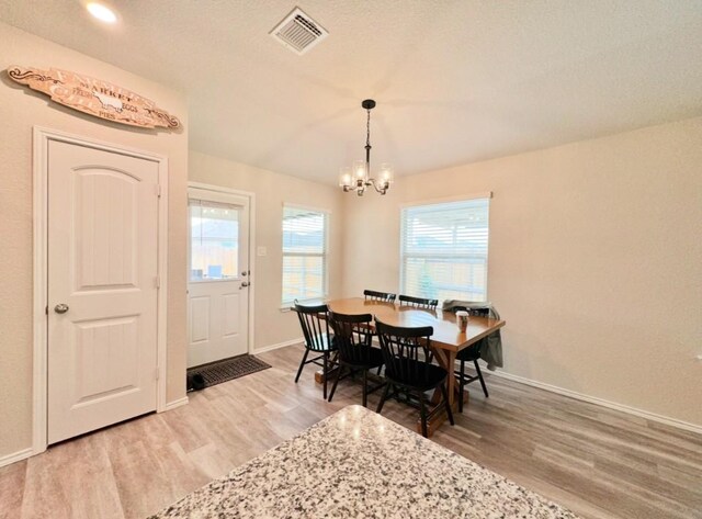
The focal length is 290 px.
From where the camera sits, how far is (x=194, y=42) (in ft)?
6.10

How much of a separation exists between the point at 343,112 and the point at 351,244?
2.56m

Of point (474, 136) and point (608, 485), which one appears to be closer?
point (608, 485)

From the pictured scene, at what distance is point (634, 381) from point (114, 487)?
4020 millimetres

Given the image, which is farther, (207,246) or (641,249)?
(207,246)

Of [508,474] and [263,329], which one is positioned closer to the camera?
[508,474]

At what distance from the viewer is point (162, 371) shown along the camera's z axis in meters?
2.42

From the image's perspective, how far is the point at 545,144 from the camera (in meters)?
3.00

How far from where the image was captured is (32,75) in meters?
1.83

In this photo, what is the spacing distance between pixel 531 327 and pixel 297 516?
3.38 metres

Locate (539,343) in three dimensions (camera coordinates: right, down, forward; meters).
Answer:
(2.02, 0.91, 3.13)

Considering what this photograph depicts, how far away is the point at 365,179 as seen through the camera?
8.40ft

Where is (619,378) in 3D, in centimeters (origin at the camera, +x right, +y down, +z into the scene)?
(247, 109, 268)

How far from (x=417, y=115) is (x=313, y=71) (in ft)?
3.41

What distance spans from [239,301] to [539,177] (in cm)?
382

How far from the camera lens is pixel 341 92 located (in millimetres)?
2324

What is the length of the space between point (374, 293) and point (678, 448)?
2857mm

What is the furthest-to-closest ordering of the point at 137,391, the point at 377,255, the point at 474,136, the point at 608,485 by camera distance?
the point at 377,255
the point at 474,136
the point at 137,391
the point at 608,485

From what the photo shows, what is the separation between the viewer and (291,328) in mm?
4355

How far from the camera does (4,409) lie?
71.3 inches

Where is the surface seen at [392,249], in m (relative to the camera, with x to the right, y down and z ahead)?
(0.62, -0.15, 4.40)

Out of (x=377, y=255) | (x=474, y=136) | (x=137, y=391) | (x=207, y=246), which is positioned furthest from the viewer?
(x=377, y=255)

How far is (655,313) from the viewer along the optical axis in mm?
2535
